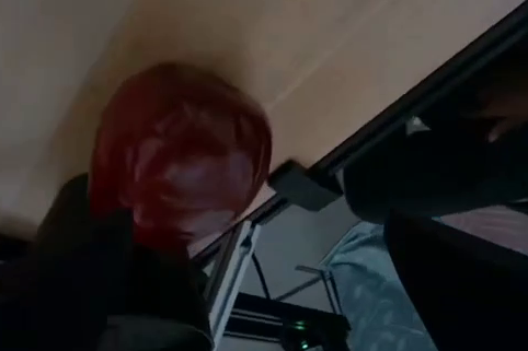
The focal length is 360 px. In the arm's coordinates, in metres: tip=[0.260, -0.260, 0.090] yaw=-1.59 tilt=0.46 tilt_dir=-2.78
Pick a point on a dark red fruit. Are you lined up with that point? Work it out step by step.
Dark red fruit: pixel (181, 150)
Spot straight below the gripper: (240, 142)
Offset right in the image ≈ -0.023 m
Offset up in the image ≈ 0.004 m
Image right, in the arm's axes = (cos(yaw), sin(yaw)) = (cos(-1.59), sin(-1.59)) = (-0.019, -1.000)
Image up, in the arm's axes = (-sin(yaw), cos(yaw)) = (1.000, -0.019)
Move = offset right · image right + offset up · image up = -0.023 · (-0.019, -1.000) + 0.004 · (1.000, -0.019) = (0.004, 0.023) m
Goal = tip + move = (0.260, -0.260) + (0.004, 0.023) = (0.264, -0.237) m
Length of the move = √(0.004² + 0.023²) = 0.023 m
Lined up (within 0.02 m)? 0.023 ≥ 0.02, so no
